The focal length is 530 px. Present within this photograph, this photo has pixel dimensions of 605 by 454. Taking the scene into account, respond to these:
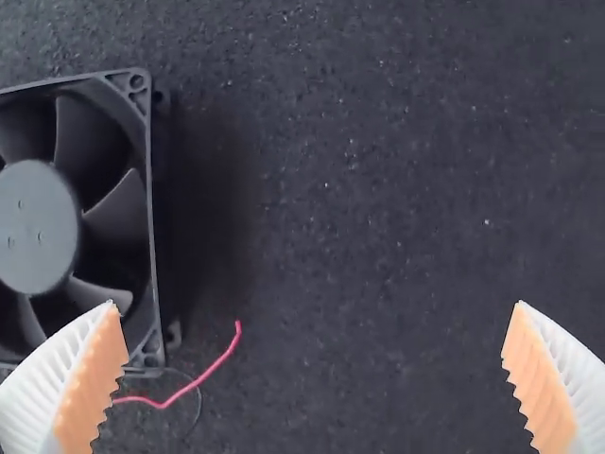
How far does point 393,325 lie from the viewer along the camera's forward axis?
0.180 meters

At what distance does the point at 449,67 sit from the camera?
176 millimetres

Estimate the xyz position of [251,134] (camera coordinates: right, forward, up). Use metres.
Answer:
(-0.019, 0.173, 0.035)

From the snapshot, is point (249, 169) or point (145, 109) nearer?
point (145, 109)

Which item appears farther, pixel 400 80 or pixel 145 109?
pixel 400 80

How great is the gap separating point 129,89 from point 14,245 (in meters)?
0.062

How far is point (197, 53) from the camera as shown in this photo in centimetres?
17.0

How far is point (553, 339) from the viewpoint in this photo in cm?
10.6

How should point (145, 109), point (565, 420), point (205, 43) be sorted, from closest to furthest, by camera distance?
point (565, 420) < point (145, 109) < point (205, 43)

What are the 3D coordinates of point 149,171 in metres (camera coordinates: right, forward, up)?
(-0.045, 0.140, 0.019)

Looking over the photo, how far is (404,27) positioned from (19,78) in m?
0.150

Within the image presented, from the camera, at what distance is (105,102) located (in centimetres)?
14.0

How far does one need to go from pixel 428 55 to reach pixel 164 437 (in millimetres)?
173

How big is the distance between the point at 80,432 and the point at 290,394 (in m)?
0.098

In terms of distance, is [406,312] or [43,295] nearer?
[43,295]

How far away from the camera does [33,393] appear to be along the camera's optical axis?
3.49 inches

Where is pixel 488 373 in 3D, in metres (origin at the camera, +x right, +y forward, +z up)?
(0.068, 0.183, -0.052)

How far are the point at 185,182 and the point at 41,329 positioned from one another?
0.235 ft

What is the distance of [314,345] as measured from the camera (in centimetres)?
17.8

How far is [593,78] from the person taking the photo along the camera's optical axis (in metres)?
0.179

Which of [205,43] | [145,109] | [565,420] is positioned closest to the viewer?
[565,420]

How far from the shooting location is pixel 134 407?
6.94 inches

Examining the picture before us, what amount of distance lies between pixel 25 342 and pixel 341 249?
115 mm
